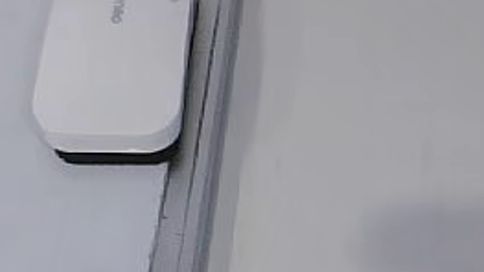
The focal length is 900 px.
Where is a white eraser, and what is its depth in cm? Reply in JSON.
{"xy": [111, 87], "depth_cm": 37.1}
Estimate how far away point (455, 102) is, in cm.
41.5
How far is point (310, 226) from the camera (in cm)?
37.7
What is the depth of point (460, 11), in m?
0.450
